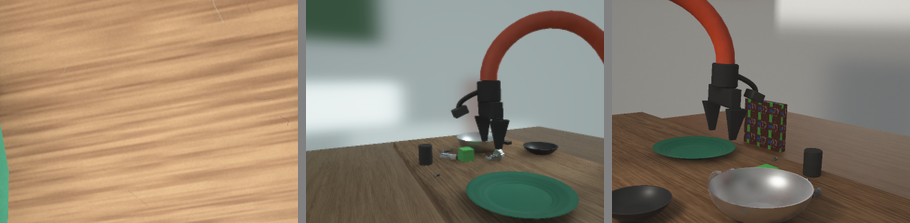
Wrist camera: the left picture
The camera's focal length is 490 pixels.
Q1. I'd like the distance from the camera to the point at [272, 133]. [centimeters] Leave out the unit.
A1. 19.3

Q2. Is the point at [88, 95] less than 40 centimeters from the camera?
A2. yes

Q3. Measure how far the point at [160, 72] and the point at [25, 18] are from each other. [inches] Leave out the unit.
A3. 2.1

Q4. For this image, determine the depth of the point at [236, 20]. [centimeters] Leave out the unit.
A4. 17.5

